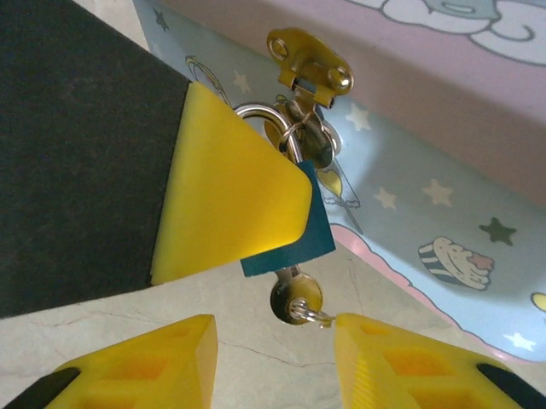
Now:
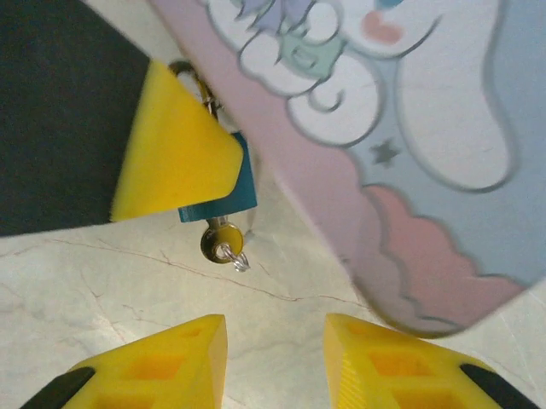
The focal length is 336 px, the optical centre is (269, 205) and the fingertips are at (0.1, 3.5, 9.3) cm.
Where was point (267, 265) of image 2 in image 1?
[279, 335]
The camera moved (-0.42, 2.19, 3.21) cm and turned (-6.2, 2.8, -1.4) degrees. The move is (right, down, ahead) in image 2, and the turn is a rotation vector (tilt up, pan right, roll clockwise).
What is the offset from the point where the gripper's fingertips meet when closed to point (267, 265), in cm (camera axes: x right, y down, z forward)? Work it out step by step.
Match in image 1: (279, 335)
Lens distortion: small
Without the rotation = (279, 335) rotated by (6.2, -2.8, 1.4) degrees = (260, 295)
Parallax in y = 295 - 265 = 30 px
Pixels from centre = 295 - 205 = 90 px
Depth = (focal length · move down - pixels from centre · move ahead) / parallax = (336 · 2.19 - 90 · 3.21) / 30 = (735.84 - 288.9) / 30 = 446.94 / 30 = 14.9 cm
Right of the camera = (x - centre x) · depth / focal length = (267 - 269) · 14.9 / 336 = -0.1 cm
Down from the camera = (y - centre y) · depth / focal length = (265 - 205) · 14.9 / 336 = 2.7 cm
From the fingertips = (right, down, depth) - fingertips = (-0.1, 2.7, 14.9) - (0.1, 3.5, 9.3) = (-0.2, -0.8, 5.6) cm
If I closed now, would that point be between the fingertips? no
